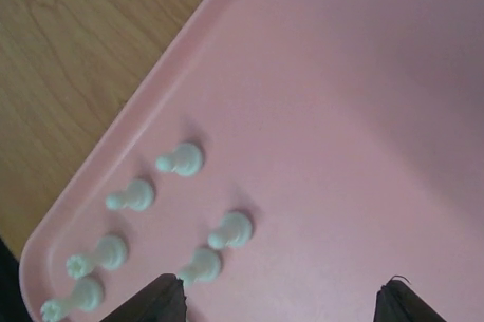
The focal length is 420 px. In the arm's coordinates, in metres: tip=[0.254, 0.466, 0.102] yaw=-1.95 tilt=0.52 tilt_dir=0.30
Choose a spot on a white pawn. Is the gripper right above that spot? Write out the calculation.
White pawn: pixel (87, 295)
Where the gripper would land: (352, 225)
Gap right in the picture ≈ -0.136 m
Gap up in the picture ≈ -0.046 m
Picture right, in the arm's axes = (cos(yaw), sin(yaw)) = (cos(-1.95), sin(-1.95)) = (-0.370, -0.929)
Picture up, in the arm's axes = (-sin(yaw), cos(yaw)) = (0.929, -0.370)
Move = gap right · picture right + gap up · picture up = -0.136 · (-0.370, -0.929) + (-0.046) · (0.929, -0.370) = (0.008, 0.143) m
Target = tip + move = (0.254, 0.466) + (0.008, 0.143) = (0.262, 0.609) m
Length of the move = √(0.008² + 0.143²) = 0.143 m
Lined up (within 0.02 m)? 0.143 ≥ 0.02, so no
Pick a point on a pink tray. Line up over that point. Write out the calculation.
Pink tray: pixel (392, 78)
Where the gripper would land: (352, 225)
Gap right in the picture ≈ 0.015 m
Gap up in the picture ≈ 0.061 m
Picture right, in the arm's axes = (cos(yaw), sin(yaw)) = (cos(-1.95), sin(-1.95)) = (-0.370, -0.929)
Picture up, in the arm's axes = (-sin(yaw), cos(yaw)) = (0.929, -0.370)
Move = gap right · picture right + gap up · picture up = 0.015 · (-0.370, -0.929) + 0.061 · (0.929, -0.370) = (0.051, -0.037) m
Target = tip + move = (0.254, 0.466) + (0.051, -0.037) = (0.305, 0.429) m
Length of the move = √(0.051² + (-0.037)²) = 0.063 m
Lined up to begin with (within 0.02 m)? 0.063 ≥ 0.02, so no
